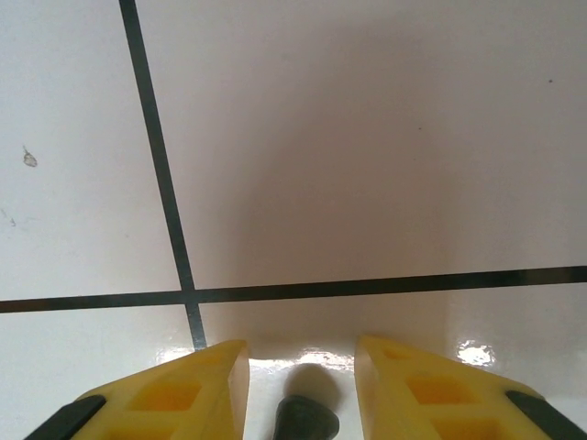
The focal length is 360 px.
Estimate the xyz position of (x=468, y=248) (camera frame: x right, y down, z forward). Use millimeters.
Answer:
(40, 6, 83)

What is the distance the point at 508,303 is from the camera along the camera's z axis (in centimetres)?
8.5

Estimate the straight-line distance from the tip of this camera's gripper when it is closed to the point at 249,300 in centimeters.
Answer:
2.0

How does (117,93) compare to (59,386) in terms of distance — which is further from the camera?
(59,386)

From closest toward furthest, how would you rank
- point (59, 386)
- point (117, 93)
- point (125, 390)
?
point (125, 390), point (117, 93), point (59, 386)

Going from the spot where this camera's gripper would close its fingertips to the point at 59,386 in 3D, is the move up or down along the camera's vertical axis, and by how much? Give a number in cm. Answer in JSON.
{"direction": "down", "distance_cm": 1.7}

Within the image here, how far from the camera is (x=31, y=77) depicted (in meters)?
0.09

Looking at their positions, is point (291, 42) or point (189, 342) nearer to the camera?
point (291, 42)

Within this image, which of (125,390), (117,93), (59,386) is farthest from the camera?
(59,386)

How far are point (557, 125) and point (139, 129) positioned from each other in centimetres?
9.3

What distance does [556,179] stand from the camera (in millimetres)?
76

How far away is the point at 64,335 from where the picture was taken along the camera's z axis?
0.357 feet

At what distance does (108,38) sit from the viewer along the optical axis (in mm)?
84

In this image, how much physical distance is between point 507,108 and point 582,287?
4.4 cm

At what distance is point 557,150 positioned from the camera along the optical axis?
7.5 cm

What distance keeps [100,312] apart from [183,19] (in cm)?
8.2

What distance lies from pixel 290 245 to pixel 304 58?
0.04 meters

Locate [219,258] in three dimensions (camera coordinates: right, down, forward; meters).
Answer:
(-0.019, 0.009, 0.094)

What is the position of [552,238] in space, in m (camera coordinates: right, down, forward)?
(0.058, 0.003, 0.080)

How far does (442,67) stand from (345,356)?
0.07 metres

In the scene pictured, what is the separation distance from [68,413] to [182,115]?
2.53 inches

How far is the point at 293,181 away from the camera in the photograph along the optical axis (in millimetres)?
86

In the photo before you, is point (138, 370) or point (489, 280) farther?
point (138, 370)

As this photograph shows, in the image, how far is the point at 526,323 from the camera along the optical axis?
8.5 centimetres

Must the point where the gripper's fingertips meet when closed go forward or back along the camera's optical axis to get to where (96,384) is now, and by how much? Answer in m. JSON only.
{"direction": "forward", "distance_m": 0.018}

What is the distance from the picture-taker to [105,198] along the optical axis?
3.74 inches

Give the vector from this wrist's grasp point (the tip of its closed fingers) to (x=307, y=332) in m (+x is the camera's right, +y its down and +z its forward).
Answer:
(0.002, -0.006, 0.002)
